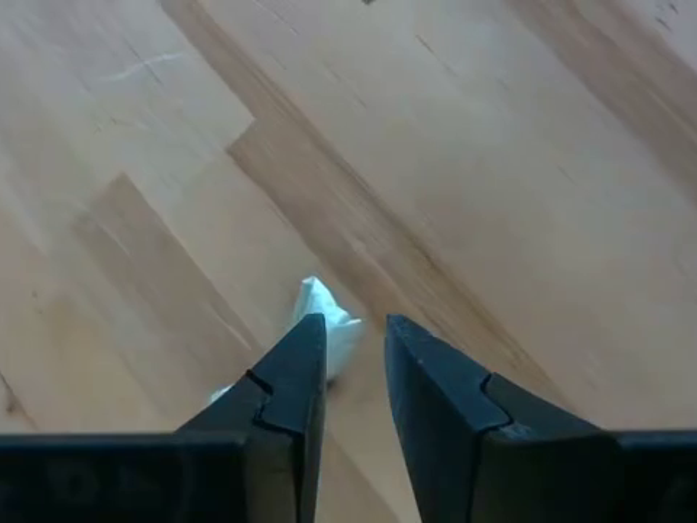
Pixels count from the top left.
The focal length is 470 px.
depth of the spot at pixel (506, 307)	0.124m
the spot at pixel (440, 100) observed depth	0.124m
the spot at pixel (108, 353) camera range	0.151m
